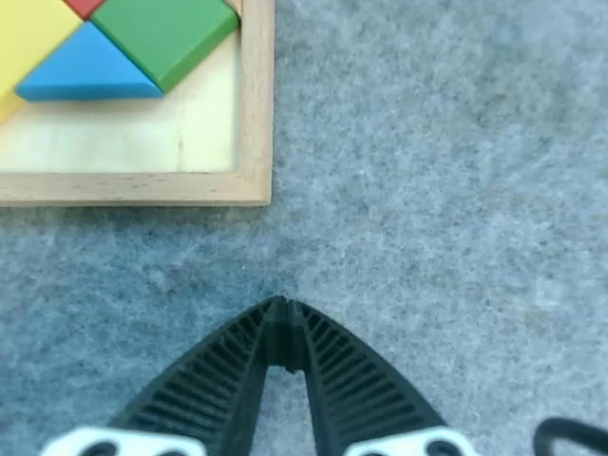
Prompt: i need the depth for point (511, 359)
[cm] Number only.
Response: 13.1

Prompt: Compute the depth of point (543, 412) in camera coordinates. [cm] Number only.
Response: 12.8

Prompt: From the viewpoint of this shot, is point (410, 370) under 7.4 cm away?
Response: No

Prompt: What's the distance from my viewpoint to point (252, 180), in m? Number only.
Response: 0.134

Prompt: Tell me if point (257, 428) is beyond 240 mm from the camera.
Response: No

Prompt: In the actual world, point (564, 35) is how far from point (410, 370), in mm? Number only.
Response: 122

